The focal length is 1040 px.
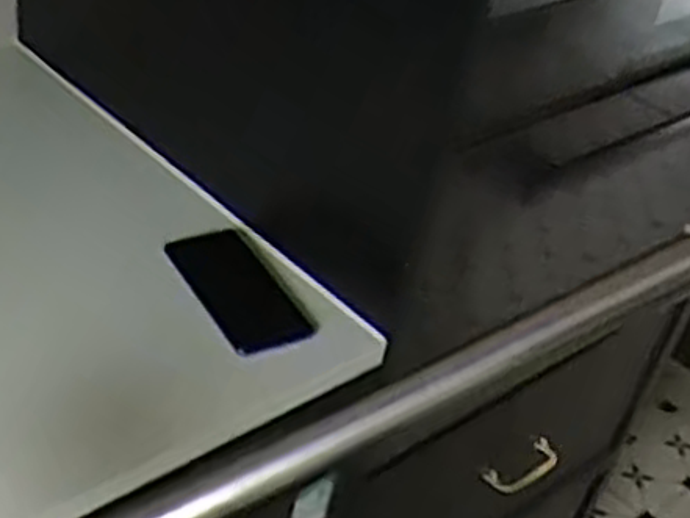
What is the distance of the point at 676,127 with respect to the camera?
101.8 centimetres

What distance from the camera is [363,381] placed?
0.899 metres

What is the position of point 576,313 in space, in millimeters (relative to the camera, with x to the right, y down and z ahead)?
(79, 19, 367)

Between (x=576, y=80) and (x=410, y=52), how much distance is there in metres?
0.215

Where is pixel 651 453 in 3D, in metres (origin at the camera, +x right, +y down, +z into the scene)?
(0.699, 0.446, 2.460)

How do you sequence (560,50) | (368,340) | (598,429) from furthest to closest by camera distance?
(598,429) > (560,50) > (368,340)

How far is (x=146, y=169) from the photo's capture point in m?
1.024

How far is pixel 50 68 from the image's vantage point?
115.4 cm

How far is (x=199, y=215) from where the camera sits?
101.1 cm

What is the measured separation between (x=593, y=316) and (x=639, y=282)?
0.019 meters

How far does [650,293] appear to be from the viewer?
14.51 inches

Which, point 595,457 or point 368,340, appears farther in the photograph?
point 595,457

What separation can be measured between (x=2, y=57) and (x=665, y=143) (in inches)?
26.05

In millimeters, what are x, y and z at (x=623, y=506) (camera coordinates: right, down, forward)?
(591, 528, 2279)

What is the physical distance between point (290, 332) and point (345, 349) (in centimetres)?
4.8

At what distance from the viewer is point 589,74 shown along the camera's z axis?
107.5 cm

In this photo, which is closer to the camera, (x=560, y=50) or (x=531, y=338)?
(x=531, y=338)

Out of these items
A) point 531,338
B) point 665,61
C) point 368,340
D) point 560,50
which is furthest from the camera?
point 665,61

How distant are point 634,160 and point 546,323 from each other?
28.96 inches

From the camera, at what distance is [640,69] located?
3.573ft

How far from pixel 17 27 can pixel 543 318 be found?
37.69 inches

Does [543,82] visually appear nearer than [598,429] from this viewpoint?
Yes

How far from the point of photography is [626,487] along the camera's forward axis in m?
2.329
